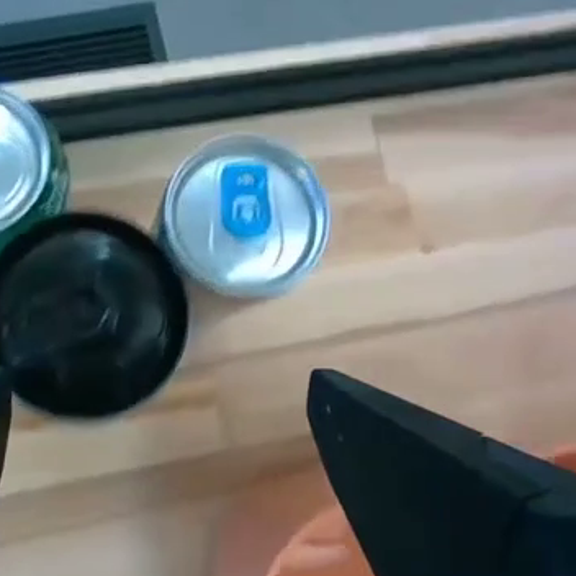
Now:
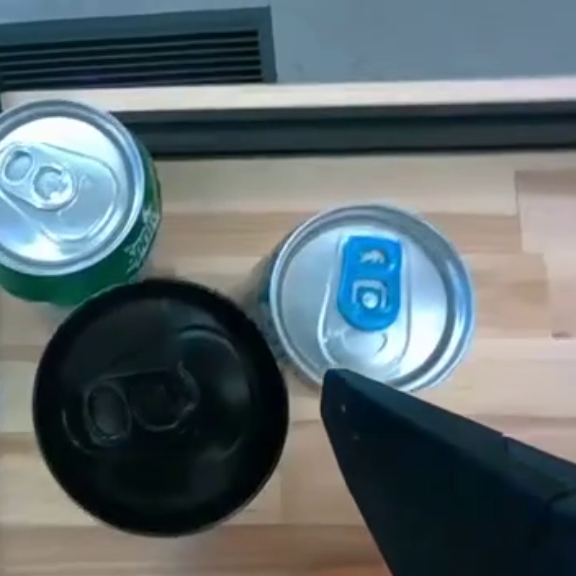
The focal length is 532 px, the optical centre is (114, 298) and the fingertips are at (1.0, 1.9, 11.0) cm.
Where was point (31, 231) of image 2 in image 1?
out of view
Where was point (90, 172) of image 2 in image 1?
[0, 145]
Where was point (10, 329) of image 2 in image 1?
out of view
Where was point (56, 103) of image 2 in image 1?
out of view
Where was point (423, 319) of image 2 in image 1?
[291, 224]
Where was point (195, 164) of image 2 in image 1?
[97, 142]
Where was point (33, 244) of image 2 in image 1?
out of view
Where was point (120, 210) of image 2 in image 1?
[30, 174]
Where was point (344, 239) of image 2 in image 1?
[220, 168]
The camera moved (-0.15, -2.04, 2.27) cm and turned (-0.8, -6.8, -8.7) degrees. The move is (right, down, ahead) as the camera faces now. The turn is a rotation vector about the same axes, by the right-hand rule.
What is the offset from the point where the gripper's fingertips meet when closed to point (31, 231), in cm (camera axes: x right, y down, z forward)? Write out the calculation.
In image 1: out of view, so can't triangulate
Depth by eye ≈ 15.4 cm
Right of the camera = (x − centre x) × depth ÷ focal length = (31 − 114) × 15.4 ÷ 532 = -2.4 cm
Down from the camera = (y − centre y) × depth ÷ focal length = (231 − 298) × 15.4 ÷ 532 = -1.9 cm
Offset = (right, down, depth) − fingertips = (-2.4, -1.9, 15.4) − (1.0, 1.9, 11.0) = (-3.4, -3.8, 4.4) cm
Between the fingers? no
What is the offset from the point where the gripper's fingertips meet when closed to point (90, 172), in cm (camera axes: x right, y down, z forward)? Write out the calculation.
In image 1: (0, 145)
Lens distortion: small
Corrected for the turn = (0, 145) rotated by (0.8, 6.8, 8.7) degrees = (89, 129)
Parallax in y = 129 − 172 = -43 px
Pixels from centre = 129 − 298 = -169 px
Depth = (focal length × move down − pixels from centre × move ahead) ÷ parallax = (532 × (-2.04) − (-169) × 2.27) ÷ (-43) = (-1085.28 − (-383.63)) ÷ (-43) = -701.65 ÷ (-43) = 16.3 cm
Right of the camera = (x − centre x) × depth ÷ focal length = (90 − 114) × 16.3 ÷ 532 = -0.7 cm
Down from the camera = (y − centre y) × depth ÷ focal length = (172 − 298) × 16.3 ÷ 532 = -3.9 cm
Offset = (right, down, depth) − fingertips = (-0.7, -3.9, 16.3) − (1.0, 1.9, 11.0) = (-1.7, -5.8, 5.3) cm
Between the fingers? no
